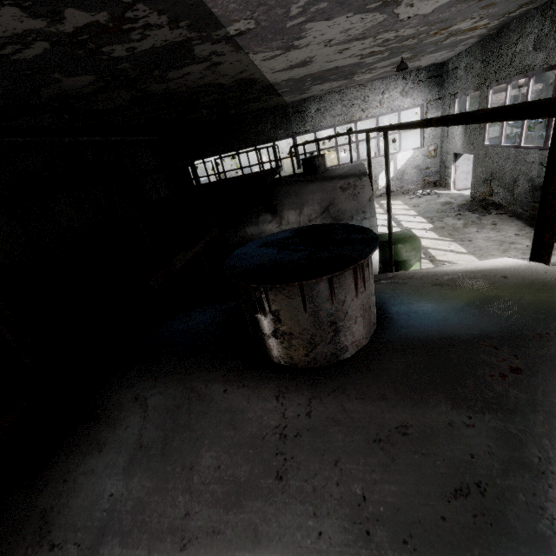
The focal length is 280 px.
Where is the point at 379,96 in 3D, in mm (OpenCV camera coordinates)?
(6155, -11015, 16906)

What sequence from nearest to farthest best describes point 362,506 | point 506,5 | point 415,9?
point 362,506 → point 415,9 → point 506,5

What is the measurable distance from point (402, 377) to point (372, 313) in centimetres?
32

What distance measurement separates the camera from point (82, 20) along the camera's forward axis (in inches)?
161

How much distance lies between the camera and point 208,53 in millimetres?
6453

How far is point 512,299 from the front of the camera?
54.6 inches

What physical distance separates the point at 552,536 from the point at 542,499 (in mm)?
86

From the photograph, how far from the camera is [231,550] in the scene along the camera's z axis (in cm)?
95

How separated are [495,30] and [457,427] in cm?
1661

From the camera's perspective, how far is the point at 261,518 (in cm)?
98

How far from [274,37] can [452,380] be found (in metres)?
8.05

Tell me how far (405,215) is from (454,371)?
50.6 ft

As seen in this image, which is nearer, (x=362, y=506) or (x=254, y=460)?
(x=362, y=506)

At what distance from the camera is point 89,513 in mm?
1119

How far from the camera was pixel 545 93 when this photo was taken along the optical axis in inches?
1288

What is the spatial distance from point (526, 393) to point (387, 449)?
0.56m

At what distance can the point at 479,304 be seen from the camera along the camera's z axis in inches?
55.3

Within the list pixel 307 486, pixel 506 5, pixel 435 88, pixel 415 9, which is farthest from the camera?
pixel 435 88

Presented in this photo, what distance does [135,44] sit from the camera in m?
5.21

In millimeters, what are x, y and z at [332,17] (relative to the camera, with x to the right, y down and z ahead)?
(1192, -5714, 6105)

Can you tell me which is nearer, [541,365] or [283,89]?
[541,365]

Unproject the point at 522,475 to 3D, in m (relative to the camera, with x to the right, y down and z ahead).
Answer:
(0.77, 0.63, 0.88)

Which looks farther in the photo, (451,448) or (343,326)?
(343,326)
